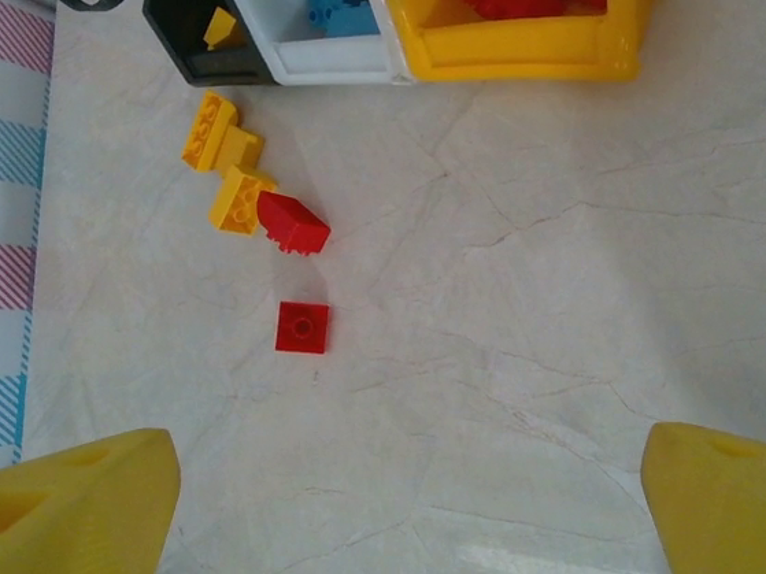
Would the yellow-orange container at column 517, row 55 sit on the right once the photo is rotated through 180 degrees? Answer in JSON.
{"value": "no"}
If each half of the frame held a separate inventory, which half's inventory, right or left, would contain the yellow-orange container at column 517, row 55? Answer in JSON.
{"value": "right"}
Is there more horizontal room between the black container at column 187, row 15 and the right edge of the photo than between it and the left edge? Answer in JSON.
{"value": "yes"}
If the yellow lego at column 221, row 29 were dragged vertically to the bottom of the photo, would the bottom-left quarter contain it? Answer in JSON.
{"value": "yes"}
